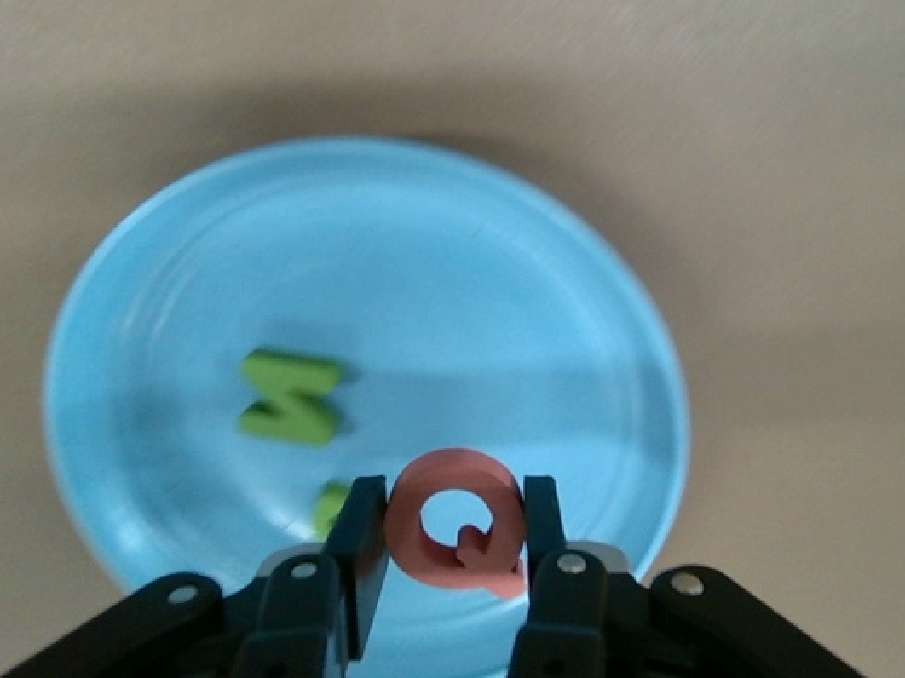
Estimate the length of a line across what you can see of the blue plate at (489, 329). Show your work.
Physical size ≈ 18.7 cm
Edges: (46, 373), (673, 349)
Size in the image = √((673 - 46)² + (373 - 349)²) = 627 px
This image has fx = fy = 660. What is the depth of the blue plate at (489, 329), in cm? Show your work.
Distance from the camera = focal length · physical size / size in the image = 660 · 18.7 / 627 = 19.7 cm
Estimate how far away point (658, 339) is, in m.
0.194
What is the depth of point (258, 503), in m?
0.232
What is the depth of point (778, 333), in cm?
21.6
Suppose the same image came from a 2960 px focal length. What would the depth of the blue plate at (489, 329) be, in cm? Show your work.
Distance from the camera = focal length · physical size / size in the image = 2960 · 18.7 / 627 = 88.3 cm
